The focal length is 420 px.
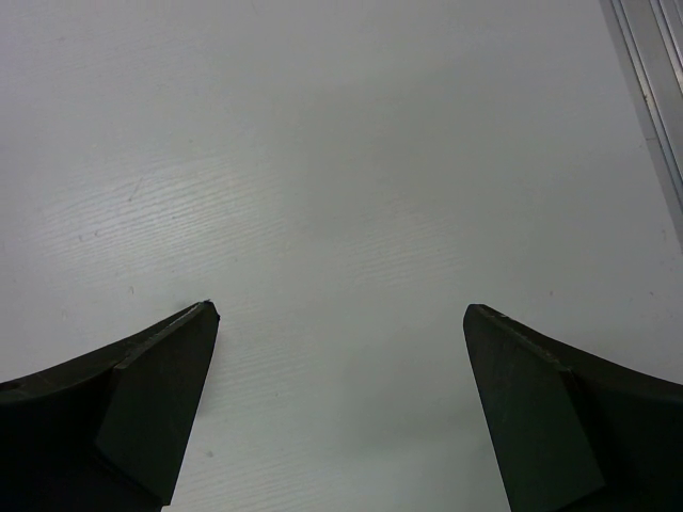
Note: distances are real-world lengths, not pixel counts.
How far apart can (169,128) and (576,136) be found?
305 millimetres

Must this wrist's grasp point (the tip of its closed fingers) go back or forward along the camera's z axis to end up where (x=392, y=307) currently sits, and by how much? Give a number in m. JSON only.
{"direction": "forward", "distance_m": 0.153}

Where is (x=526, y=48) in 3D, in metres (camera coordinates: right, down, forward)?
(0.143, -0.156, 0.315)

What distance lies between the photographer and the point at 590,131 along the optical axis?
30.9 cm

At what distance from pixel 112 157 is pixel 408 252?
23.3 cm

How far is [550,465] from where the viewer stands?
0.088 metres

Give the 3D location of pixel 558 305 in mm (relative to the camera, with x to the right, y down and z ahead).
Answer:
(158, 37, 299)

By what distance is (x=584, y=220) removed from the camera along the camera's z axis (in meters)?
0.304

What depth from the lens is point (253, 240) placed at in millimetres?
308

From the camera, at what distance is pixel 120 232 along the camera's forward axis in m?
0.310

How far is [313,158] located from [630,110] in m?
0.239

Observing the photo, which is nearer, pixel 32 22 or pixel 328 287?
pixel 328 287

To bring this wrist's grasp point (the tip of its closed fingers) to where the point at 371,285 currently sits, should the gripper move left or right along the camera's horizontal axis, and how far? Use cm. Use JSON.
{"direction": "right", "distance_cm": 2.5}

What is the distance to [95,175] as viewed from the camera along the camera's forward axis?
314 millimetres

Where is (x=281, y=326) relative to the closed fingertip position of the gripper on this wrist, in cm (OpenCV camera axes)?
(-4.1, 3.1, 15.3)

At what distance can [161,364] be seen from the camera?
10.7 centimetres

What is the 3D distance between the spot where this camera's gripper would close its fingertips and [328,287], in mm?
155

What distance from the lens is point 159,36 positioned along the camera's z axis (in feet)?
1.056

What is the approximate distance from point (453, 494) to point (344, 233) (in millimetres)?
199

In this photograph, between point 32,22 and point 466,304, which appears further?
point 32,22

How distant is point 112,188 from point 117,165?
0.69 inches

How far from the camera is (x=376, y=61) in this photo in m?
0.317

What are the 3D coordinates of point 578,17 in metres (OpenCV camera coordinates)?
(0.184, -0.180, 0.317)

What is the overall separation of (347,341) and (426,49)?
0.743ft
